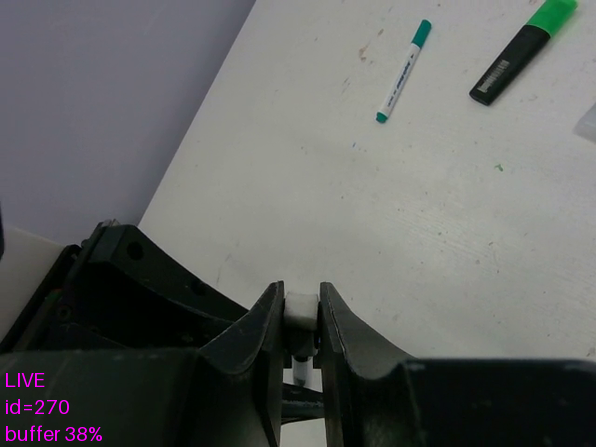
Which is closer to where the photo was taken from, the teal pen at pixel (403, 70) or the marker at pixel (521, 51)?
the marker
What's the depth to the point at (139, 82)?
61 cm
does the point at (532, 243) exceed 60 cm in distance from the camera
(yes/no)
no
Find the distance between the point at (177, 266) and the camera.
16 cm
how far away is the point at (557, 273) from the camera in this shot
27 cm
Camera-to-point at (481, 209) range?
32 cm
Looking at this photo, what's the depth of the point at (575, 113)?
30 cm
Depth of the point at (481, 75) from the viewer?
35 cm
